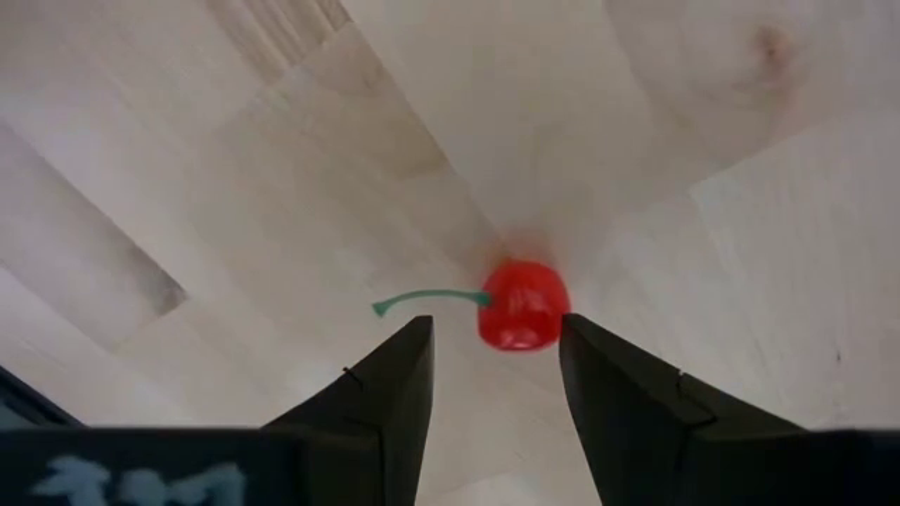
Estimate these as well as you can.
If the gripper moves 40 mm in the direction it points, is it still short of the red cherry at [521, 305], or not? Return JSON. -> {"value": false}
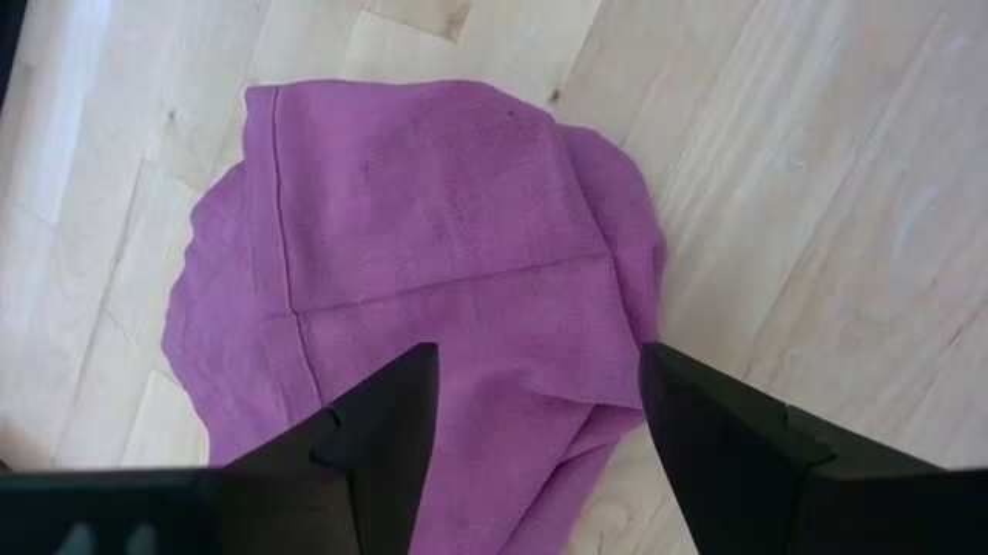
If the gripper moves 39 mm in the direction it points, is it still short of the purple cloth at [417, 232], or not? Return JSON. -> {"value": true}
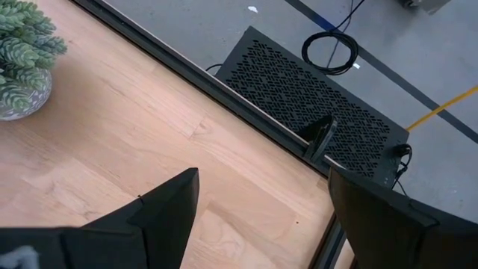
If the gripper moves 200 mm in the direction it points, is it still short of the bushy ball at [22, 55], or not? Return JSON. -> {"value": false}
